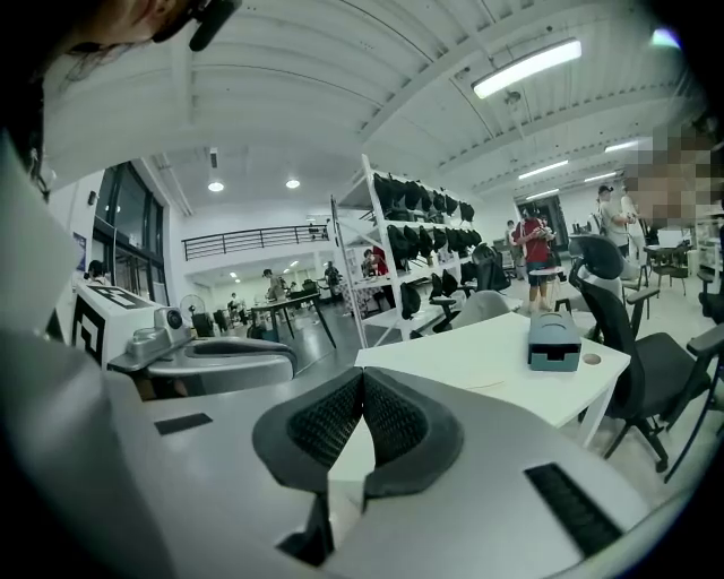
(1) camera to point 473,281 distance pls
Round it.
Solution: about 1.9 metres
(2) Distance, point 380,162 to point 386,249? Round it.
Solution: about 2.3 metres
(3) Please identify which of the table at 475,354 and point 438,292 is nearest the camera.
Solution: the table at 475,354
